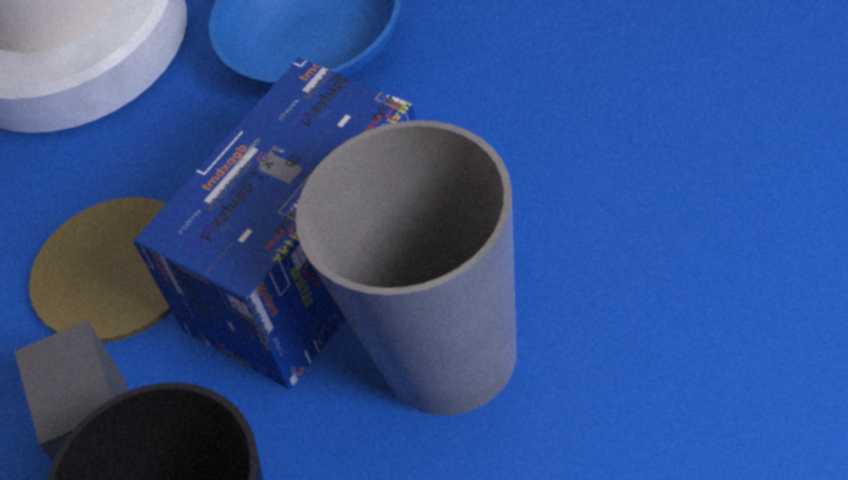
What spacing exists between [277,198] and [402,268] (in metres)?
0.063

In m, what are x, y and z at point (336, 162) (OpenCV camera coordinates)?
(-0.035, -0.031, 0.604)

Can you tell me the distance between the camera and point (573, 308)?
0.674 m

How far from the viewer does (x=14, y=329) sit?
725mm

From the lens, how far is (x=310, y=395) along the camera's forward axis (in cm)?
67.2

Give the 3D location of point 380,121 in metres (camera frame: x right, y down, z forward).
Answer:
(-0.019, -0.052, 0.663)

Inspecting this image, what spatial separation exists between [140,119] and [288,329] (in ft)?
0.645

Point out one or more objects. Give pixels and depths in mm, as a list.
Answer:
- coaster (99, 272): 731 mm
- box (248, 228): 640 mm

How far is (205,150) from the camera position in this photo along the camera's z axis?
773 millimetres

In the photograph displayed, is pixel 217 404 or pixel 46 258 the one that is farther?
pixel 46 258

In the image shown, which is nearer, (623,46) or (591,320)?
(591,320)

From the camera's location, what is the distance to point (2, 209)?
773mm

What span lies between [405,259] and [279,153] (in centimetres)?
7.3

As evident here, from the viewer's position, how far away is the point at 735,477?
2.004ft

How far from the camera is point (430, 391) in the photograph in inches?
24.85

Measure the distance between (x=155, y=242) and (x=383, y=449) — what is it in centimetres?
13.3

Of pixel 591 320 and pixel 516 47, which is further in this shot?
pixel 516 47

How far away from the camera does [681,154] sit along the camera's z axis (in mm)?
715
